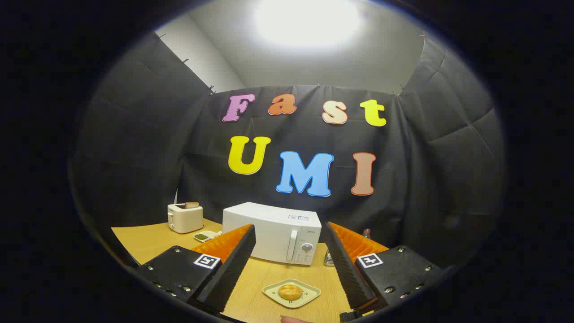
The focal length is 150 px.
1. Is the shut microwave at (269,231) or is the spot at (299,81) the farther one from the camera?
the spot at (299,81)
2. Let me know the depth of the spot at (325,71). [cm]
174.1 cm
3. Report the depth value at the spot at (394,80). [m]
1.460 m
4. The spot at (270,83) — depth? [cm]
220.0 cm
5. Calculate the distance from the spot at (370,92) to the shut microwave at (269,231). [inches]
51.9 in
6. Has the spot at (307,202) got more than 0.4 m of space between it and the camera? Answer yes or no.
yes
